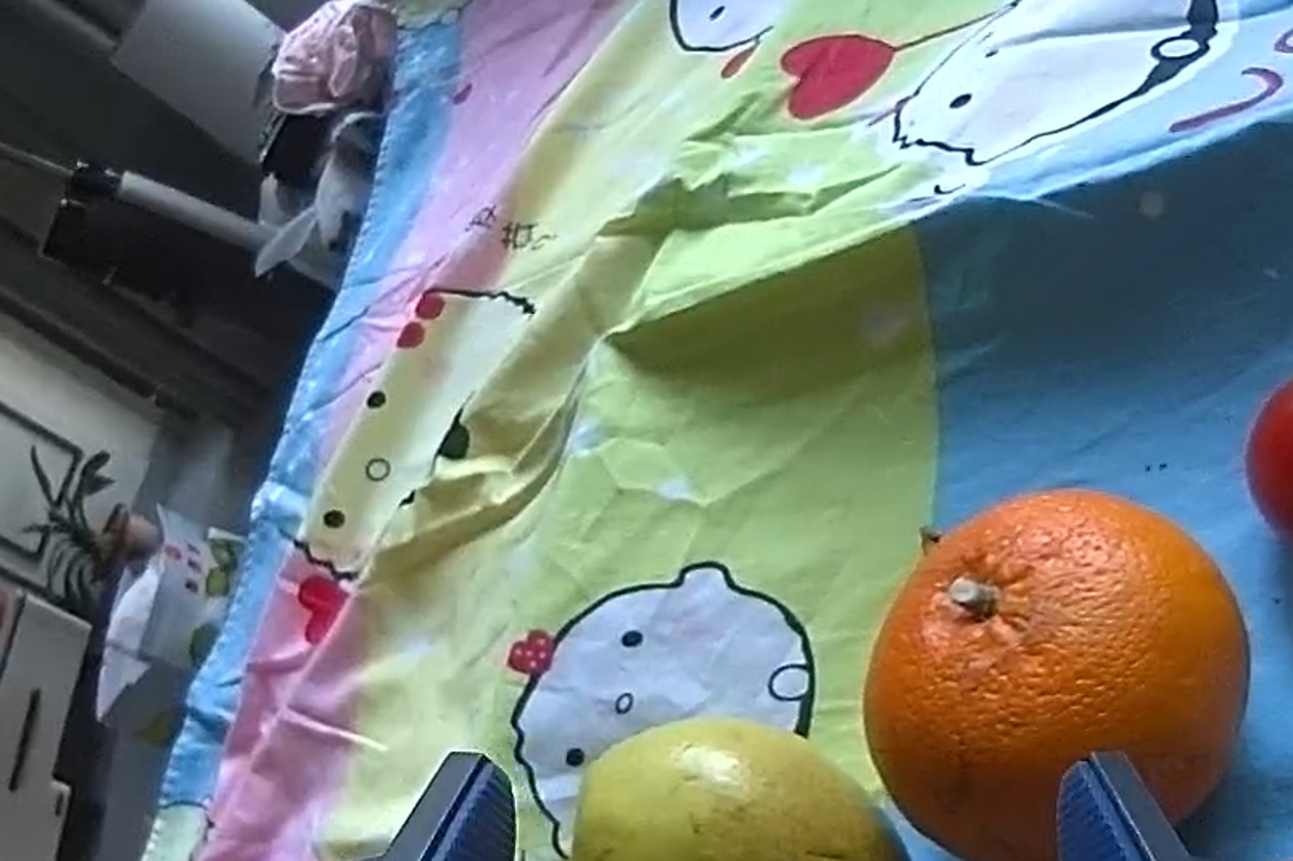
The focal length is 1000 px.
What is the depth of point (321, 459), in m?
0.433
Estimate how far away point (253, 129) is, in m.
1.018
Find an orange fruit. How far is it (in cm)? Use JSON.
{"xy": [1061, 625], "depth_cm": 13.5}
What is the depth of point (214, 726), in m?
0.396
